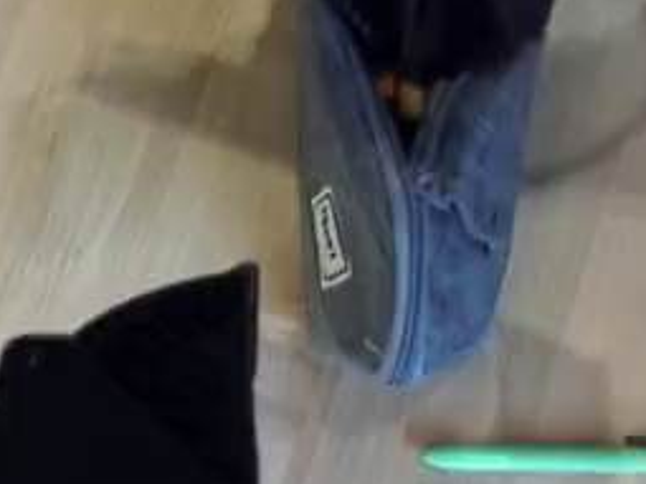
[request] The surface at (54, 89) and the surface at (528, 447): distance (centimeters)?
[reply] 26.0 centimeters
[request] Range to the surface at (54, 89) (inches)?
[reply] 16.4 inches
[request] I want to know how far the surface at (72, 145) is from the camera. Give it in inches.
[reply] 16.2 inches
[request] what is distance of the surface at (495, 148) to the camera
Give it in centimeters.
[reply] 35.4 centimeters
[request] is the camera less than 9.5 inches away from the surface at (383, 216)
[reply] No
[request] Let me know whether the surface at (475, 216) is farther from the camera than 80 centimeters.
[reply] No
